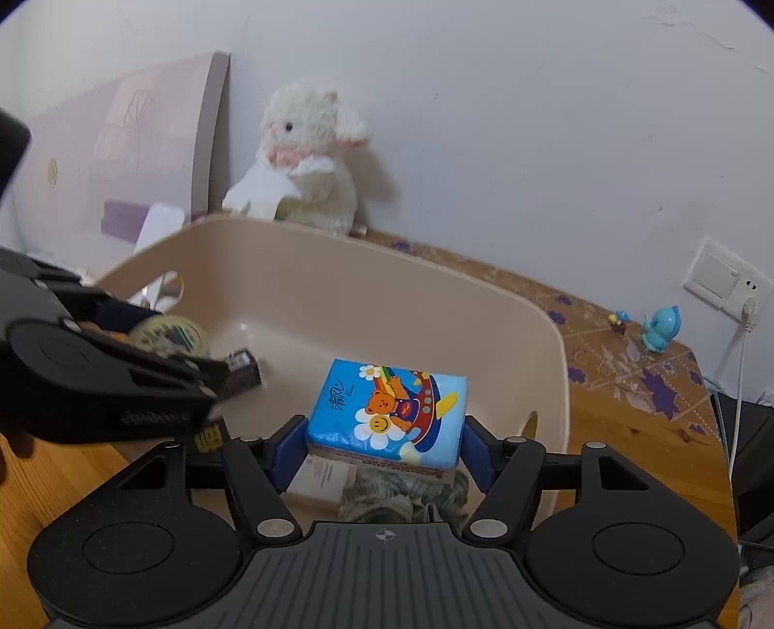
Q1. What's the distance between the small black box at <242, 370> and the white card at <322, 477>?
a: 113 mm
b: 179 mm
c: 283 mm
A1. a

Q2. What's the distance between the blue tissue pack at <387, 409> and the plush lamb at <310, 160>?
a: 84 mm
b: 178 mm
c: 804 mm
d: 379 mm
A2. d

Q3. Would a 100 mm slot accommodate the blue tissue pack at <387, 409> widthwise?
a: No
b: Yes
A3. b

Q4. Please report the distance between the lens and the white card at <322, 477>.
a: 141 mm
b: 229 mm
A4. b

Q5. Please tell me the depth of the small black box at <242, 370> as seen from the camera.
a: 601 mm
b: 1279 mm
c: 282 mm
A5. c

